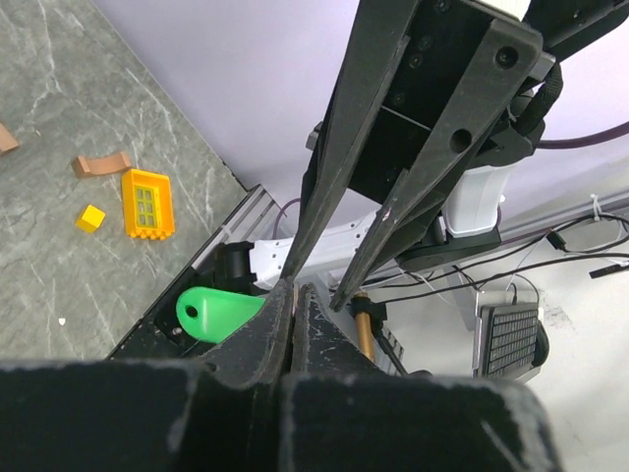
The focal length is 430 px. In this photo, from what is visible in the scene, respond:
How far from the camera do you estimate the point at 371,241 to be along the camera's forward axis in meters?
0.164

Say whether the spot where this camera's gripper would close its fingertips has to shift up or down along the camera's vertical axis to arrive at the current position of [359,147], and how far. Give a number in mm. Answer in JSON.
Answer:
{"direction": "up", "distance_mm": 54}

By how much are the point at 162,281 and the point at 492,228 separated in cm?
47.9

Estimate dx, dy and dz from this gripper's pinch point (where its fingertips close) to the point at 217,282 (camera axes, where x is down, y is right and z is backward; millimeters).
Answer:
(51, -138, -478)

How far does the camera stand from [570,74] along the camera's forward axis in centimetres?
64.4

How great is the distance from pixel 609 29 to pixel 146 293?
23.97 inches

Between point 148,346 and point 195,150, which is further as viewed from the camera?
point 195,150

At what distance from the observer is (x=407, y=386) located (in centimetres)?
3.3

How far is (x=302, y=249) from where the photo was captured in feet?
0.554

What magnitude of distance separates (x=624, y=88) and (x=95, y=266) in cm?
82.3

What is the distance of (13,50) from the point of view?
0.597 metres

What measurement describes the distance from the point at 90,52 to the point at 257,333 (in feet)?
2.526

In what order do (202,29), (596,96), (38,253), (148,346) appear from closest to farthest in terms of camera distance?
(38,253) → (148,346) → (596,96) → (202,29)

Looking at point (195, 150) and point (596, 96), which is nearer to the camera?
point (596, 96)

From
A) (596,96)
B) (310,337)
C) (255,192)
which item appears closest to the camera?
(310,337)

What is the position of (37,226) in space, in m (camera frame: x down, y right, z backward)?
(-0.012, -0.357, -0.545)

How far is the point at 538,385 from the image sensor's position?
1.211 meters

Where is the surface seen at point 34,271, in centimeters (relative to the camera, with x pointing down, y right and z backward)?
(4.5, -34.7, -52.4)

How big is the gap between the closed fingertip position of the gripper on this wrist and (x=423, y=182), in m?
0.064

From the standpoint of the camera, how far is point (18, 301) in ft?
1.643

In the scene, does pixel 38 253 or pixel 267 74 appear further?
pixel 267 74

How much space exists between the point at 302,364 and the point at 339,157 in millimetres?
106

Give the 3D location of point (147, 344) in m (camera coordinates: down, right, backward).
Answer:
(0.155, -0.237, -0.604)

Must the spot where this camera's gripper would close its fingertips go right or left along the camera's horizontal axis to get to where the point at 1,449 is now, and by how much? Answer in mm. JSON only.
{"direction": "left", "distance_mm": 18}

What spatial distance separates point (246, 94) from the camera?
2.595 feet

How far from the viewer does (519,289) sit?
0.837 m

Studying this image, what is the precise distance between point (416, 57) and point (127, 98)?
2.207ft
